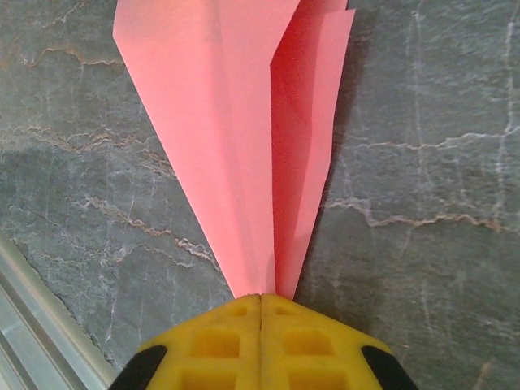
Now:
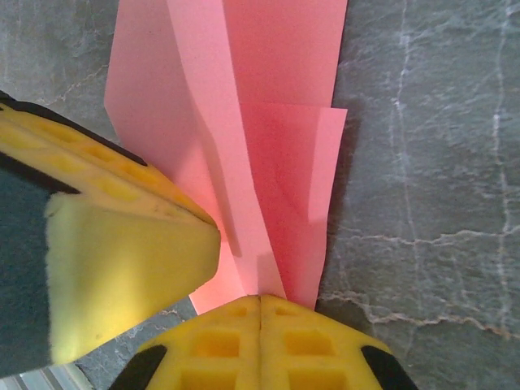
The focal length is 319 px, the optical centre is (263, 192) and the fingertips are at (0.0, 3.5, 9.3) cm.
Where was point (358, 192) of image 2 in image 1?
[369, 102]
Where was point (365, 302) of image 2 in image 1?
[366, 207]
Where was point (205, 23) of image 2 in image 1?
out of view
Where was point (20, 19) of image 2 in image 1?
out of view
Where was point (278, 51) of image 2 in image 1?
out of view
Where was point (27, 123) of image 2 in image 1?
out of view
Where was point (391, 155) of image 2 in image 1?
[405, 65]
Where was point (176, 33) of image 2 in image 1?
out of view
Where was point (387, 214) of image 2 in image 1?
[396, 121]
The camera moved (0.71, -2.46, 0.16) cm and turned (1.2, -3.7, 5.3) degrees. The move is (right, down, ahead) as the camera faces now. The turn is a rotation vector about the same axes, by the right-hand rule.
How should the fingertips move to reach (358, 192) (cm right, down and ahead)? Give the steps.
Match in image 1: (369, 102)
Lens distortion: small
With the camera's turn undone = (369, 102) rotated by (-1.2, 3.7, -5.3) degrees = (383, 97)
Shift in y = 97 - 192 = -95 px
Pixels from centre = 97 - 192 = -95 px
Depth = (focal length × move down - pixels from centre × move ahead) / shift = (319 × (-2.46) - (-95) × 0.16) / (-95) = (-784.74 - (-15.2)) / (-95) = -769.54 / (-95) = 8.1 cm
Right of the camera = (x - centre x) × depth / focal length = (358 - 263) × 8.1 / 319 = 2.4 cm
Down from the camera = (y - centre y) × depth / focal length = (192 - 192) × 8.1 / 319 = 0.0 cm
Offset = (right, down, depth) - fingertips = (2.4, 0.0, 8.1) - (0.0, 3.5, 9.3) = (2.4, -3.5, -1.2) cm
Is that point where the fingertips would close? no
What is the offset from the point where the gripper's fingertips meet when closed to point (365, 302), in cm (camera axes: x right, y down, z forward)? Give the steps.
Match in image 1: (366, 207)
Lens distortion: small
With the camera's turn undone = (366, 207) rotated by (-1.2, 3.7, -5.3) degrees = (391, 203)
Shift in y = 203 - 302 = -99 px
Pixels from centre = 203 - 192 = 11 px
Depth = (focal length × move down - pixels from centre × move ahead) / shift = (319 × (-2.46) - 11 × 0.16) / (-99) = (-784.74 - 1.76) / (-99) = -786.5 / (-99) = 7.9 cm
Right of the camera = (x - centre x) × depth / focal length = (365 - 263) × 7.9 / 319 = 2.5 cm
Down from the camera = (y - centre y) × depth / focal length = (302 - 192) × 7.9 / 319 = 2.7 cm
Offset = (right, down, depth) - fingertips = (2.5, 2.7, 7.9) - (0.0, 3.5, 9.3) = (2.5, -0.8, -1.4) cm
Is that point where the fingertips would close? maybe
